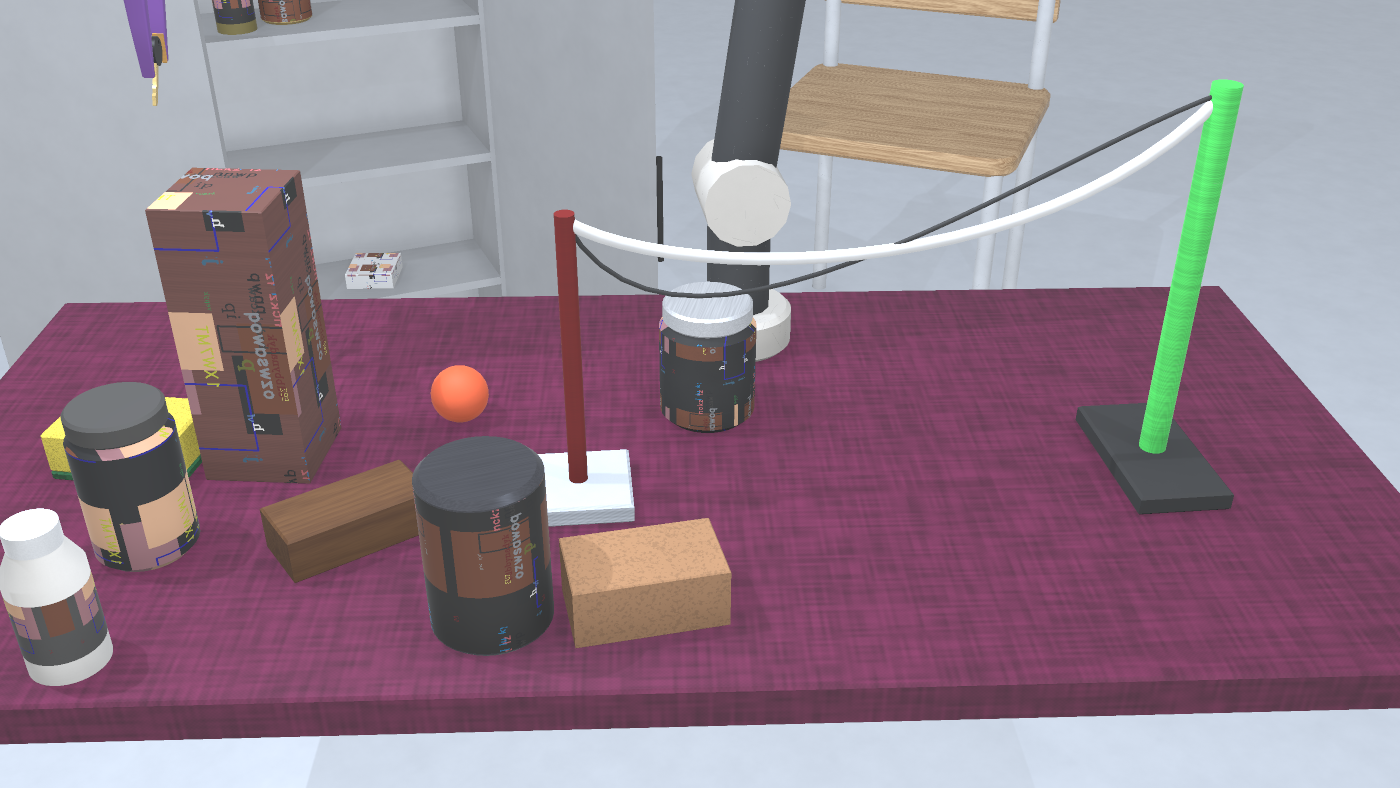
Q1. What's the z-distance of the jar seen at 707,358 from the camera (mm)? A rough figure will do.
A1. Around 938 millimeters.

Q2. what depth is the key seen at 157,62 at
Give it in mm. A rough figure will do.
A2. Around 925 millimeters.

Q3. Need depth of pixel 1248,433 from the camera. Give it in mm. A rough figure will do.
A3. The depth is 977 millimeters.

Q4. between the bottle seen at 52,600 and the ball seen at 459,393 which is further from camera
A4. The ball, I'd say.

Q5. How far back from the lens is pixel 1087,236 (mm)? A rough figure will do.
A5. About 2911 millimeters from the camera.

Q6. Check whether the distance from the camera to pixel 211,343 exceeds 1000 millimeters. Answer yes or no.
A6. No.

